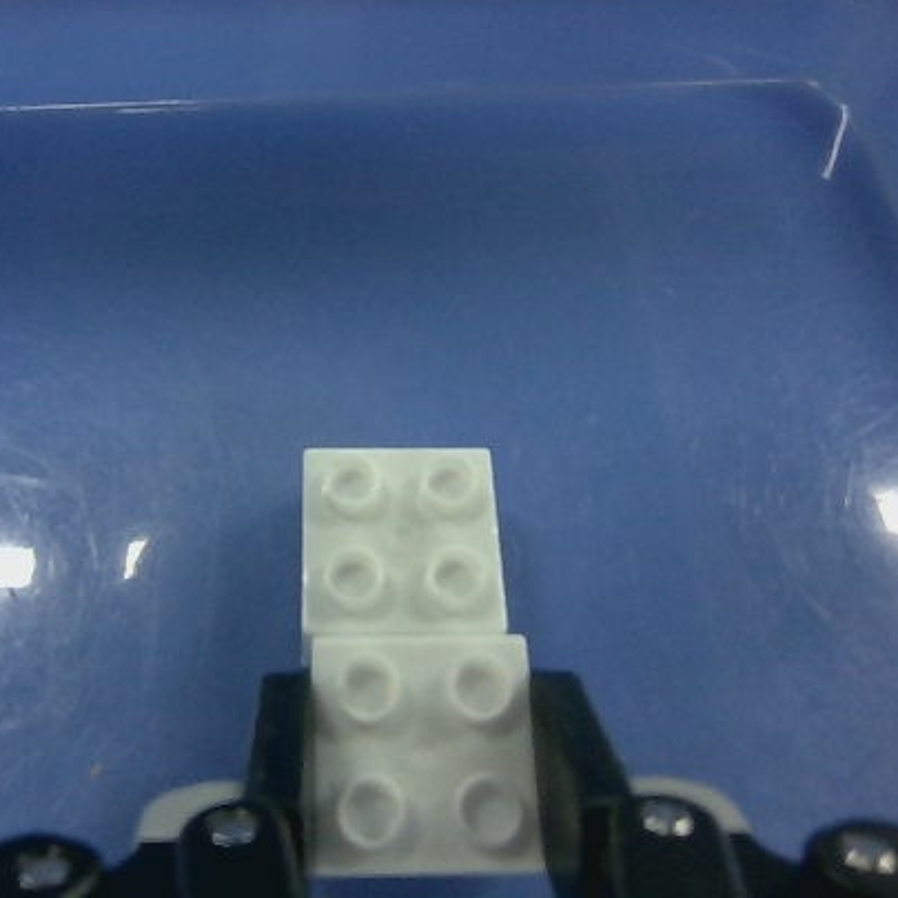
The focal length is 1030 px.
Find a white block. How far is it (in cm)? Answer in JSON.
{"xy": [400, 522], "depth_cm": 16.6}
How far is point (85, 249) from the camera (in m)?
0.218
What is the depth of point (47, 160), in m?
0.231
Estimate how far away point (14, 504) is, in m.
0.188
